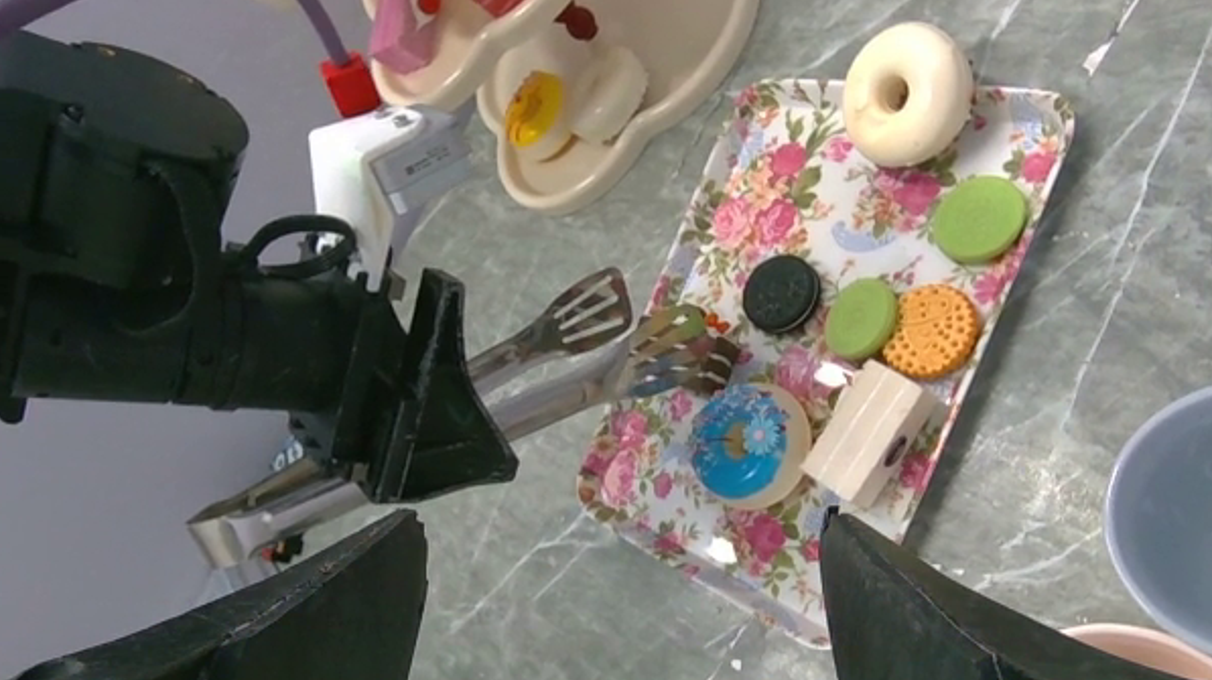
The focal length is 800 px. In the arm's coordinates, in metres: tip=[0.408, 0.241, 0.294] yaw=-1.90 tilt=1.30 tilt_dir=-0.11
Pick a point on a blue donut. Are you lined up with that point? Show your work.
Blue donut: at (742, 439)
Spot straight below the gripper: (1022, 637)
Error right in the image ≈ -0.117 m
Error up in the image ≈ 0.106 m
Image right, in the arm's axes = (cos(yaw), sin(yaw)) = (cos(-1.90), sin(-1.90)) = (-0.323, -0.946)
Image up, in the arm's axes = (-sin(yaw), cos(yaw)) = (0.946, -0.323)
Move = error right × image right + error up × image up = -0.117 × (-0.323, -0.946) + 0.106 × (0.946, -0.323) = (0.138, 0.076) m
New position = tip + move = (0.408, 0.241) + (0.138, 0.076) = (0.546, 0.317) m
Length of the move = √(0.138² + 0.076²) = 0.158 m
Lined up (within 0.02 m)? 0.158 ≥ 0.02, so no
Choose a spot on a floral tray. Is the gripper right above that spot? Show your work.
Floral tray: at (786, 189)
Spot straight below the gripper: (1022, 637)
Error right in the image ≈ -0.095 m
Error up in the image ≈ 0.268 m
Image right, in the arm's axes = (cos(yaw), sin(yaw)) = (cos(-1.90), sin(-1.90)) = (-0.323, -0.946)
Image up, in the arm's axes = (-sin(yaw), cos(yaw)) = (0.946, -0.323)
Move = error right × image right + error up × image up = -0.095 × (-0.323, -0.946) + 0.268 × (0.946, -0.323) = (0.284, 0.003) m
New position = tip + move = (0.408, 0.241) + (0.284, 0.003) = (0.692, 0.244) m
Length of the move = √(0.284² + 0.003²) = 0.284 m
Lined up (within 0.02 m)? 0.284 ≥ 0.02, so no
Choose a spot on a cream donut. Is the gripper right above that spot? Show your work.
Cream donut: at (908, 90)
Spot straight below the gripper: (1022, 637)
Error right in the image ≈ -0.004 m
Error up in the image ≈ 0.269 m
Image right, in the arm's axes = (cos(yaw), sin(yaw)) = (cos(-1.90), sin(-1.90)) = (-0.323, -0.946)
Image up, in the arm's axes = (-sin(yaw), cos(yaw)) = (0.946, -0.323)
Move = error right × image right + error up × image up = -0.004 × (-0.323, -0.946) + 0.269 × (0.946, -0.323) = (0.256, -0.083) m
New position = tip + move = (0.408, 0.241) + (0.256, -0.083) = (0.664, 0.158) m
Length of the move = √(0.256² + (-0.083)²) = 0.269 m
Lined up (within 0.02 m)? 0.269 ≥ 0.02, so no
